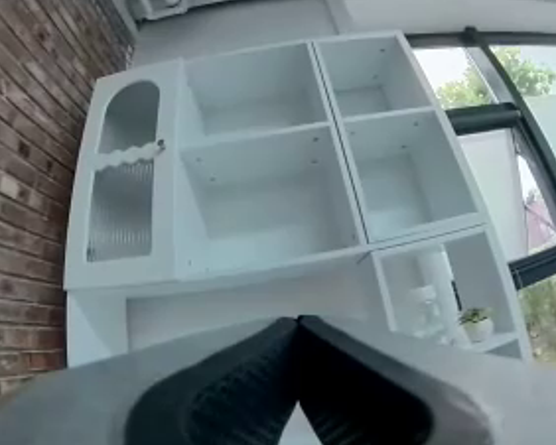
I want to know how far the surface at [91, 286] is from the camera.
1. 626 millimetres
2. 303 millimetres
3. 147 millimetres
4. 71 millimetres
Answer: 1. 626 millimetres
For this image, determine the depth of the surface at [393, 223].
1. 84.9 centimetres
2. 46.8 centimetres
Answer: 1. 84.9 centimetres
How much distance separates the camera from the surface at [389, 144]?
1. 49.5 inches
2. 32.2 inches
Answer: 2. 32.2 inches
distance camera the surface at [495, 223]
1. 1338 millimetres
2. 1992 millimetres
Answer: 1. 1338 millimetres
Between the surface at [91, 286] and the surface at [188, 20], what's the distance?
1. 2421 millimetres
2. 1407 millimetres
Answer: 2. 1407 millimetres
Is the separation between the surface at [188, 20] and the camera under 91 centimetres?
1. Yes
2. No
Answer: 2. No
